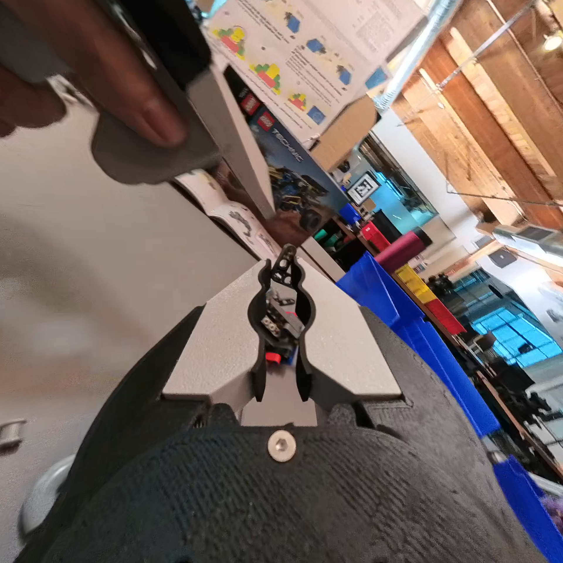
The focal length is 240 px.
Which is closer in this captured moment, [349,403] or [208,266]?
[349,403]

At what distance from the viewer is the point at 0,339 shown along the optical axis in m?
0.105

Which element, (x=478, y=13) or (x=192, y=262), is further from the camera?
(x=478, y=13)

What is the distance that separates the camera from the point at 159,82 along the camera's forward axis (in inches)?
3.27

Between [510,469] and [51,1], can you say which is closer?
[51,1]

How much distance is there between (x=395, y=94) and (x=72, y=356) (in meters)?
5.878

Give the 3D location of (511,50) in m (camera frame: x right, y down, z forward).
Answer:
(2.870, -2.877, 2.947)

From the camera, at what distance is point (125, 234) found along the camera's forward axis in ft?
0.640

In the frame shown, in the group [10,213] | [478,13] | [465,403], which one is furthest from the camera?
[478,13]

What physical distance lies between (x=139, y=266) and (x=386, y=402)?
19.0 centimetres

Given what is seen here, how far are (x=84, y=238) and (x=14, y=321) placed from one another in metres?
0.073

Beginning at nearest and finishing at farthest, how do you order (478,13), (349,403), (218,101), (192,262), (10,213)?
1. (349,403)
2. (218,101)
3. (10,213)
4. (192,262)
5. (478,13)

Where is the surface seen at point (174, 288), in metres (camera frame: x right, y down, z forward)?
(-0.089, 0.006, 0.197)

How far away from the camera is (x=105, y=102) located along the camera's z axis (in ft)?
0.262

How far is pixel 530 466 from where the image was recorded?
2.510 metres

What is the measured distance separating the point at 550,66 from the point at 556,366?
17.921ft

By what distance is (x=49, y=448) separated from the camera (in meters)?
0.096

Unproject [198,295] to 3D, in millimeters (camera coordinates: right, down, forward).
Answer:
(-75, 12, 212)

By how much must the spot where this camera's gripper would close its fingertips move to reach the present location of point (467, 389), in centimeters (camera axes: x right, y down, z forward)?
(28.7, 18.1, 21.2)

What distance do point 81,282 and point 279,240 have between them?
12.62 inches

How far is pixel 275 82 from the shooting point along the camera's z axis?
44.4 centimetres

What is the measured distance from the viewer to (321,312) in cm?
9.1

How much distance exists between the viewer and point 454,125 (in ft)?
16.044

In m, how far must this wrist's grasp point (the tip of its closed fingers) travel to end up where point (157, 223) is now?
0.152

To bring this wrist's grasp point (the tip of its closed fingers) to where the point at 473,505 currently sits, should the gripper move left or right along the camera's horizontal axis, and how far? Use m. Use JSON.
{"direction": "right", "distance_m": 0.034}

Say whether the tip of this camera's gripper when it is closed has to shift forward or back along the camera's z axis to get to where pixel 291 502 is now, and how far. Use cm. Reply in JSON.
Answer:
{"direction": "back", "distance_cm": 11.0}

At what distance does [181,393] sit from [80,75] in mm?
102
